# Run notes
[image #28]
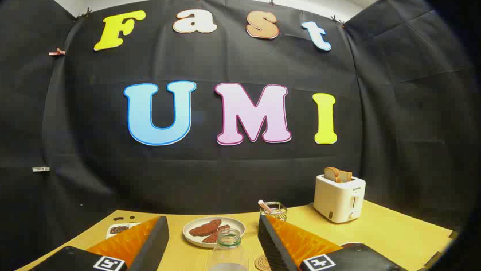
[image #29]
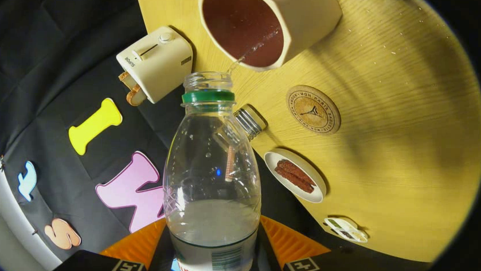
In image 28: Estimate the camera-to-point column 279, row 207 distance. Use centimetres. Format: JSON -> {"estimate_cm": 59.3}
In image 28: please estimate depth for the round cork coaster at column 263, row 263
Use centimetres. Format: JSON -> {"estimate_cm": 35.5}
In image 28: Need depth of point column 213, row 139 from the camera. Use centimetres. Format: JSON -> {"estimate_cm": 78.3}
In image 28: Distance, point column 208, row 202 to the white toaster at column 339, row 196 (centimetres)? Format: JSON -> {"estimate_cm": 53.1}
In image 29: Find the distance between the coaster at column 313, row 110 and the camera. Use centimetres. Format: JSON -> {"estimate_cm": 29.2}
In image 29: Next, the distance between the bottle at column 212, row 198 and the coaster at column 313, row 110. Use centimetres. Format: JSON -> {"estimate_cm": 25.7}
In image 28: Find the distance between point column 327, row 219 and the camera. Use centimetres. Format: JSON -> {"estimate_cm": 59.1}
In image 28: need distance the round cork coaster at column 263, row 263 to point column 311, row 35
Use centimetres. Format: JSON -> {"estimate_cm": 135.2}
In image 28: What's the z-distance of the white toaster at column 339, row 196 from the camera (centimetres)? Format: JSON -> {"estimate_cm": 54.1}
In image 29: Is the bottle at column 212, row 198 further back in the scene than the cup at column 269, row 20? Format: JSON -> {"estimate": false}
